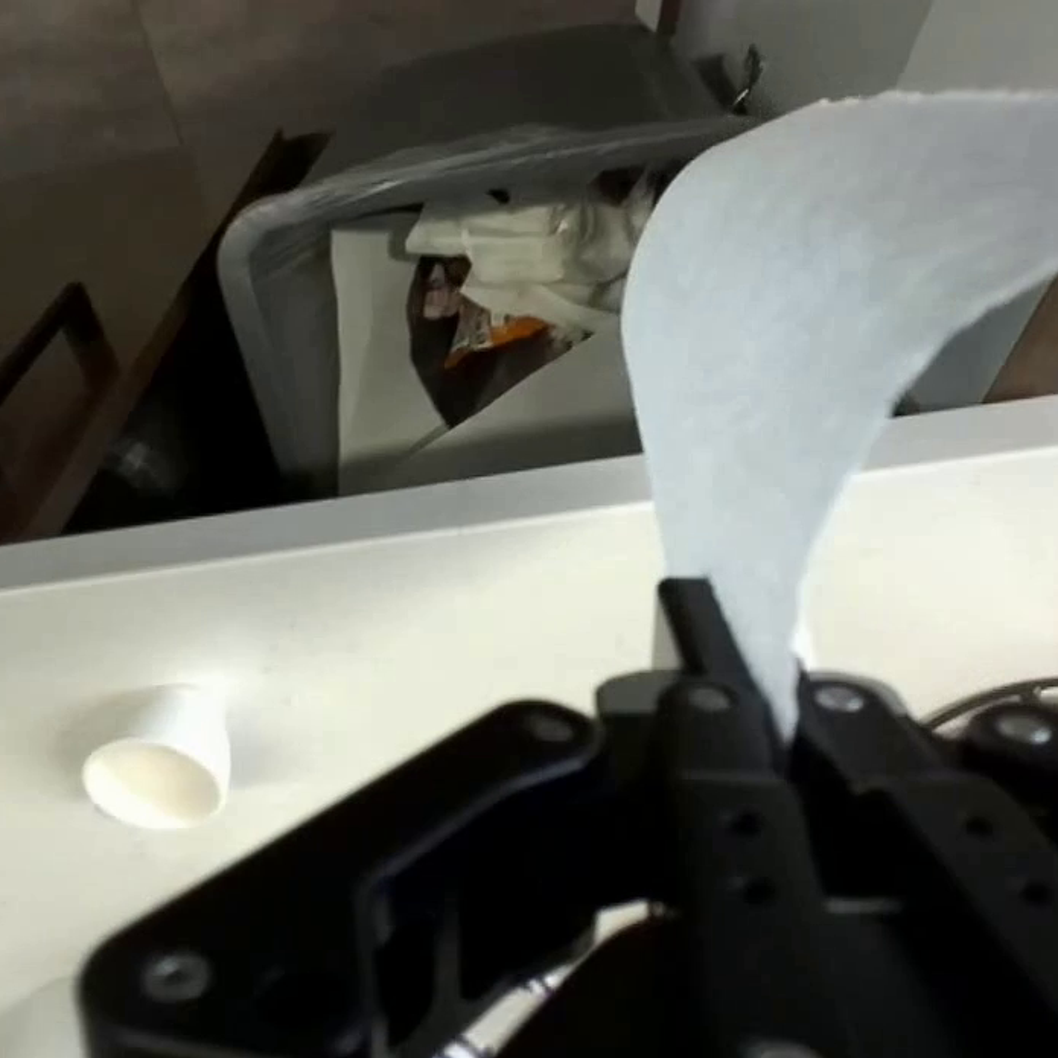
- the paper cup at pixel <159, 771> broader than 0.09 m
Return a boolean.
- False
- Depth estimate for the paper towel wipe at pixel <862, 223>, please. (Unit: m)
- 0.147 m
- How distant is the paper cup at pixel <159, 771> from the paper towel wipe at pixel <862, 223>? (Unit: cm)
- 44.6 cm
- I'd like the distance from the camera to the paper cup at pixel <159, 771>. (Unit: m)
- 0.516 m
